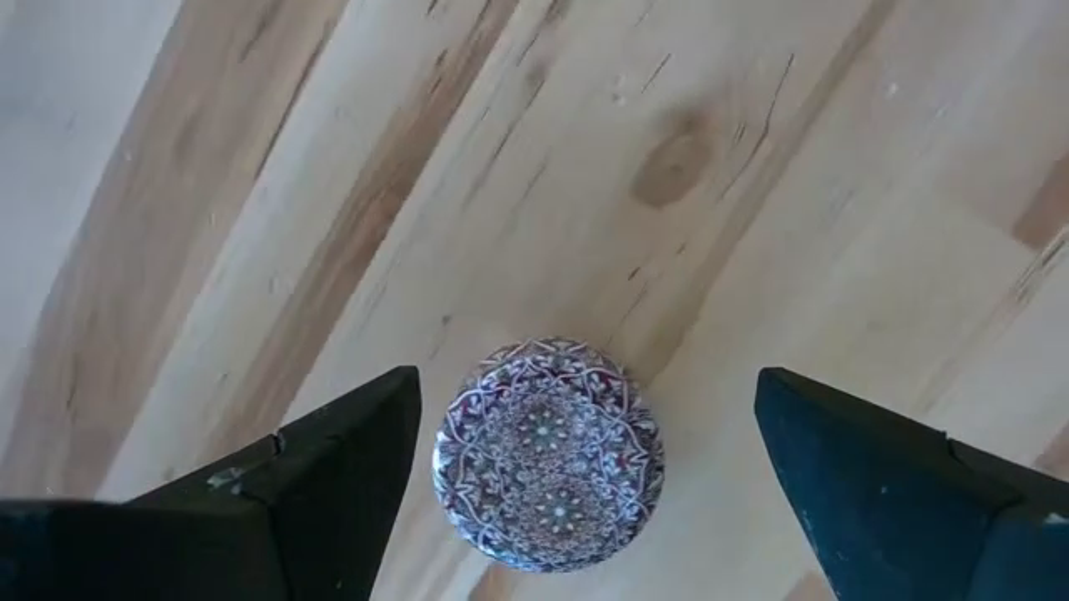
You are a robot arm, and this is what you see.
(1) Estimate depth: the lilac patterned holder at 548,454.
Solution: 14.2 centimetres
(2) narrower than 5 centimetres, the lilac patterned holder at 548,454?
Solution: no
